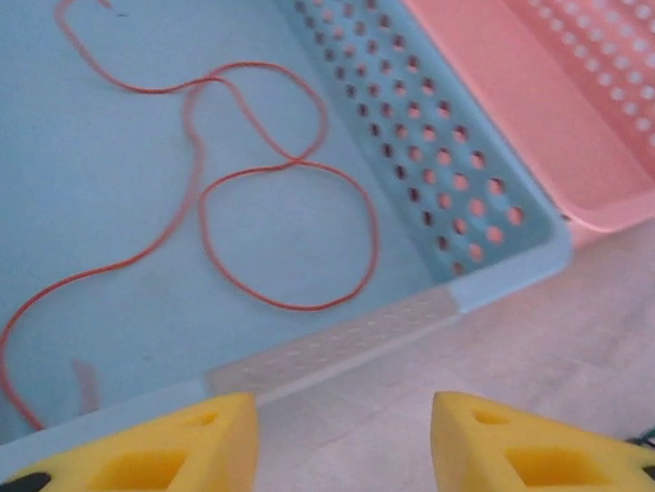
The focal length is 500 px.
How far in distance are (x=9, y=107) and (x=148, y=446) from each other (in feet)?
0.762

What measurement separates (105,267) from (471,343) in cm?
17.4

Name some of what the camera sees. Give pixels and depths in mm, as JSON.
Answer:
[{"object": "pink basket", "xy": [654, 125], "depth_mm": 340}, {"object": "blue basket", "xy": [450, 196], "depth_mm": 233}]

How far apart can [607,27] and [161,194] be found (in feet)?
1.090

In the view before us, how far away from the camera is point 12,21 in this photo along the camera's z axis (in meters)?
0.268

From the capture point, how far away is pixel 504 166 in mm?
201

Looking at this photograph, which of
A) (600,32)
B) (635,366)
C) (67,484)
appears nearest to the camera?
(67,484)

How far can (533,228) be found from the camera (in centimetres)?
19.6

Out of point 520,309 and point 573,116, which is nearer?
point 520,309

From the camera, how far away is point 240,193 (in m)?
0.253

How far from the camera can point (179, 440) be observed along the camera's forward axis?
2.90 inches

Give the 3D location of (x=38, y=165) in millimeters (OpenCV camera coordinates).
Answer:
(-132, -37, 231)

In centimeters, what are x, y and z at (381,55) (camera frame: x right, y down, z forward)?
(2.8, -9.8, 25.3)

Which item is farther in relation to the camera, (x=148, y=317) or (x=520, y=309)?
(x=520, y=309)

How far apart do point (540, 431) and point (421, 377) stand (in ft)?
0.538

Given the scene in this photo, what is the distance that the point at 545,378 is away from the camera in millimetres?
249

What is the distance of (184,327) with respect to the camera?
0.213 m

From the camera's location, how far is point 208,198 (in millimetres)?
247
